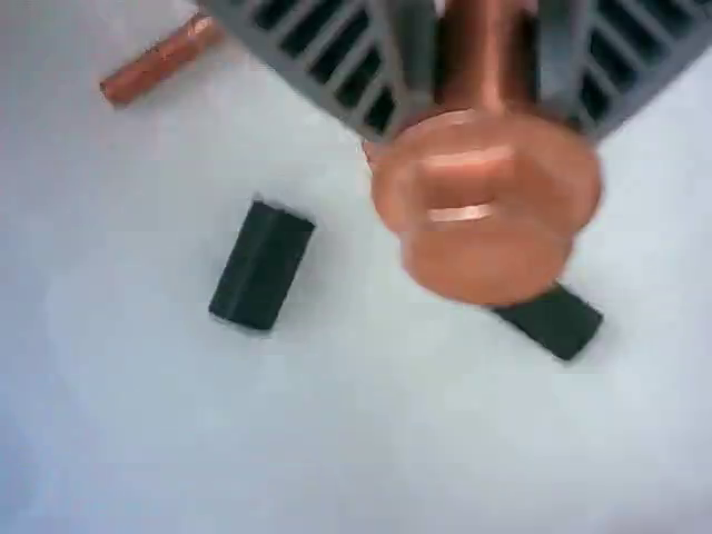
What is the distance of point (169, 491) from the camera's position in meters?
0.305

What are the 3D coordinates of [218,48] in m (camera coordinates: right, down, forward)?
(-0.087, -0.138, 0.320)

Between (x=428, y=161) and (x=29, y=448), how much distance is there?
351 millimetres

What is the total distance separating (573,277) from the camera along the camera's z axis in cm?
29.5

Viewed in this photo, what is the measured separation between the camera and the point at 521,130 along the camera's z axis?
0.066m

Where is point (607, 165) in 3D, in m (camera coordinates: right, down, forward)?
(0.148, -0.060, 0.297)

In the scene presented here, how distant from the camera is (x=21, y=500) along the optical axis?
0.313m

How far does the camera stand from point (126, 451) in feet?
1.013

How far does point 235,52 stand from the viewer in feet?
1.046

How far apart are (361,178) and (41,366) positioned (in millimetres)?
233

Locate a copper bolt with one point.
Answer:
(485, 205)

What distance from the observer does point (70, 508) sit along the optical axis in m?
0.309

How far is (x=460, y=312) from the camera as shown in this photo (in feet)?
0.979
